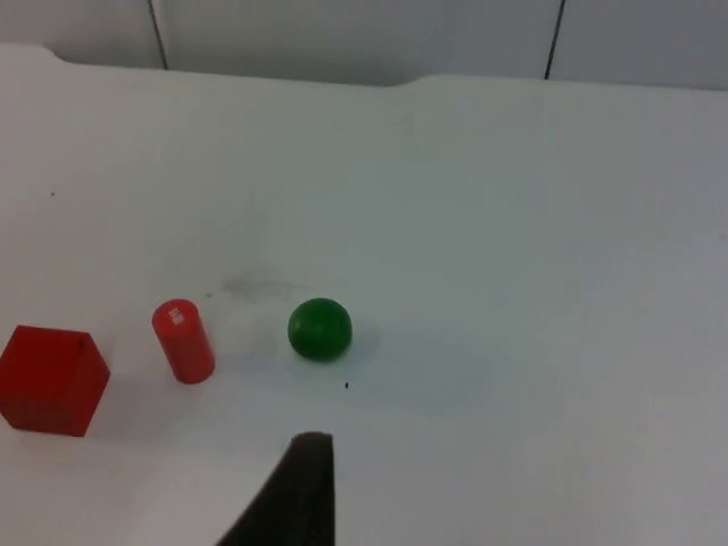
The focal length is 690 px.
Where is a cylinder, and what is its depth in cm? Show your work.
Location: (183, 340)
Opposite edges: (162, 350), (206, 333)
Span in the image = √((206 − 162)² + (350 − 333)²) = 47 px
Actual span ≈ 2.9 cm
Depth = focal length × actual span / span in the image = 690 × 2.9 / 47 = 42.6 cm
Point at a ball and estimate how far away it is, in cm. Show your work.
Location: (320, 329)
Opposite edges: (288, 329), (352, 329)
Span in the image = 352 − 288 = 64 px
Actual span ≈ 4.4 cm
Depth = focal length × actual span / span in the image = 690 × 4.4 / 64 = 47.4 cm
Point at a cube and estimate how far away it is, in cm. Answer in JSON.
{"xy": [48, 379], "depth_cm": 42.6}
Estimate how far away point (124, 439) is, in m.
0.452
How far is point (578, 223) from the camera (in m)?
0.573
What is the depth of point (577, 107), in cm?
67.2
